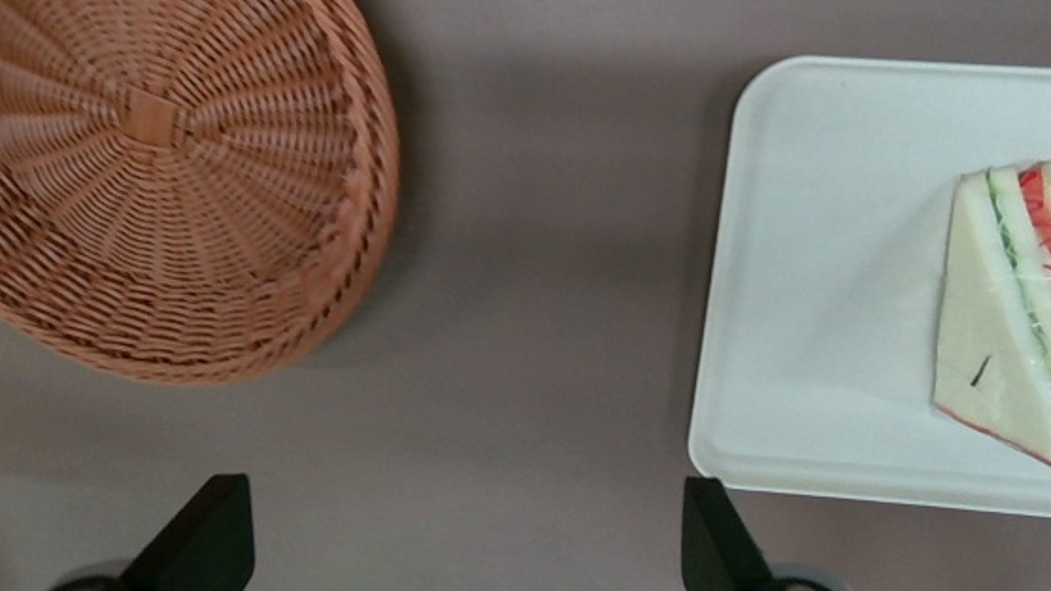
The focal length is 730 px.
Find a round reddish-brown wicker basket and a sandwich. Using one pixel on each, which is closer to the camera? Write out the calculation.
Round reddish-brown wicker basket: at (159, 127), depth ≈ 40.6 cm
Sandwich: at (1033, 338), depth ≈ 33.9 cm
Depths: 33.9 < 40.6
Answer: sandwich
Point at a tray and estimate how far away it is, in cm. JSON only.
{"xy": [848, 153], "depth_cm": 38.3}
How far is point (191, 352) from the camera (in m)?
0.424
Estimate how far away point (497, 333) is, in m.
0.449
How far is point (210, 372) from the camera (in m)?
0.414
